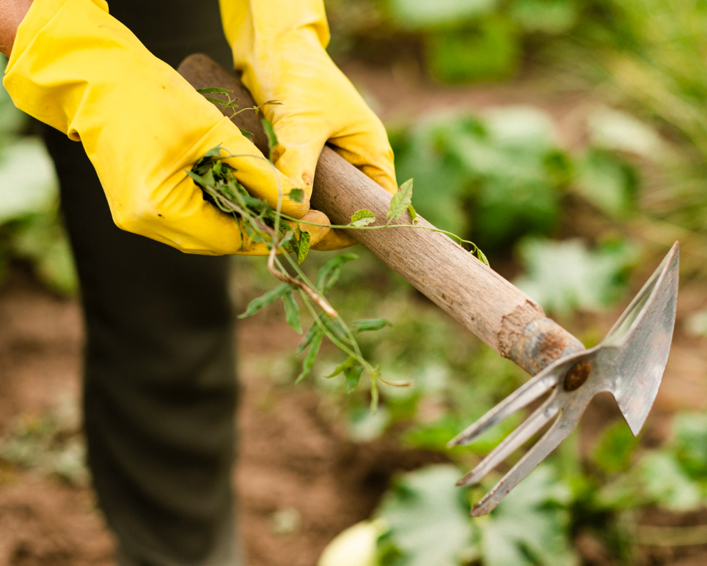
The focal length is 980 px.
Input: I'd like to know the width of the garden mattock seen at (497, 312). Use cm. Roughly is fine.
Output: The real-world width of the garden mattock seen at (497, 312) is close to 22cm.
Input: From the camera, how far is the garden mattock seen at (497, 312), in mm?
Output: The range from the camera to the garden mattock seen at (497, 312) is 706mm.
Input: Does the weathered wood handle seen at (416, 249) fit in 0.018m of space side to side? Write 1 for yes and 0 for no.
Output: 0
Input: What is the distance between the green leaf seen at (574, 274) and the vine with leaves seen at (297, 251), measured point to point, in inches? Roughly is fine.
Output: The Euclidean distance from the green leaf seen at (574, 274) to the vine with leaves seen at (297, 251) measures 31in.
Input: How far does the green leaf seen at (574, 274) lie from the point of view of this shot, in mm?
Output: The distance from the camera to the green leaf seen at (574, 274) is 1470mm.
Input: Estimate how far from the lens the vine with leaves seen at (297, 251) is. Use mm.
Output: The estimated depth of the vine with leaves seen at (297, 251) from the camera is 777mm.
